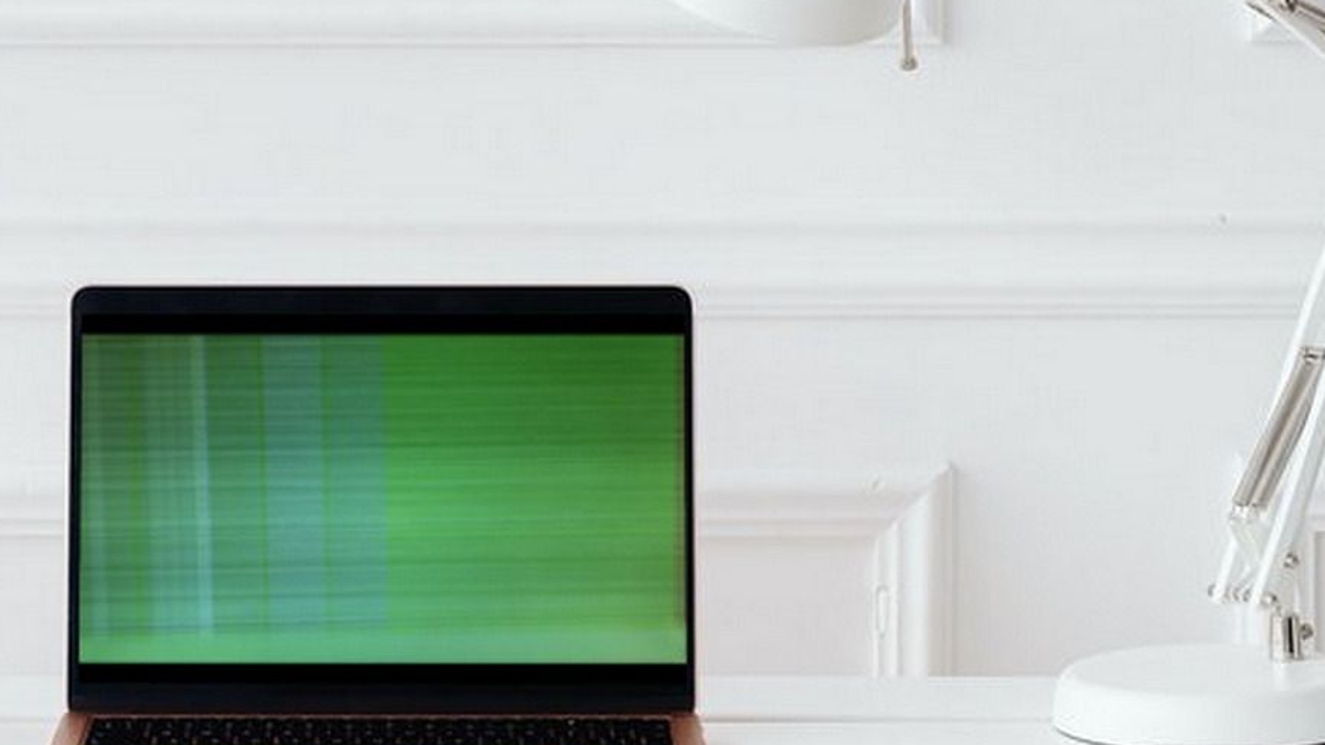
line length the wainscoting panel seen at column 15, row 572 to the laptop seen at column 378, row 553 ... 0.32 m.
the surface at column 282, row 201 to the laptop keyboard seen at column 376, row 741 dist ... 0.39 m.
est. distance the surface at column 1013, row 590 to the surface at column 483, row 326 ... 0.41 m.
depth of the laptop keyboard ... 1.84 m.
